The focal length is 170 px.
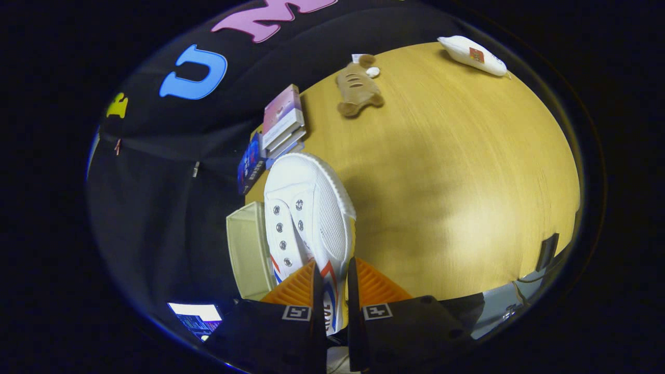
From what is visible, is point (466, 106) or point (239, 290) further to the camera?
point (239, 290)

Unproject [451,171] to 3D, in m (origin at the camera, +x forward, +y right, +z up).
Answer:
(0.252, 0.204, 0.044)

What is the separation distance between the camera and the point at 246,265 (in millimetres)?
392

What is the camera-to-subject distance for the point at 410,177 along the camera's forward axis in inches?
11.92

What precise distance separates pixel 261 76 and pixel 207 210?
929mm

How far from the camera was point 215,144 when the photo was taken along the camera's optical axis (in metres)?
0.867

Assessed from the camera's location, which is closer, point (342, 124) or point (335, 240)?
point (335, 240)

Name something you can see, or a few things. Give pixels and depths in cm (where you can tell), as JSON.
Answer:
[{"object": "white canvas shoe", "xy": [307, 218], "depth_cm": 13.2}, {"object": "blue box", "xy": [251, 163], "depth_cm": 58.1}, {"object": "cream storage box", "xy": [249, 249], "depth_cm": 42.1}, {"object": "brown plush toy", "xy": [357, 85], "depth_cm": 33.5}, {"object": "lit screen", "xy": [196, 314]}, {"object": "white pouch", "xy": [473, 54]}]

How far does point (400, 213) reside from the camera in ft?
1.007

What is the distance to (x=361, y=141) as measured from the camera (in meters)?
0.383

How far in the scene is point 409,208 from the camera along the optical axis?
29.7 centimetres

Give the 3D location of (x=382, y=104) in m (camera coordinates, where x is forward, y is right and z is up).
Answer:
(0.356, 0.112, 0.252)

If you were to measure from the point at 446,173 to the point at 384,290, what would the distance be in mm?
263

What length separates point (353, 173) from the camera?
38.6 centimetres

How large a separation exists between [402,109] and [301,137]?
1.067 feet

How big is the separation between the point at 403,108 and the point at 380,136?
0.100 m

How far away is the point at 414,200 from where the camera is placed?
0.292 m

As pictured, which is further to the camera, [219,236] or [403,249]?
[219,236]
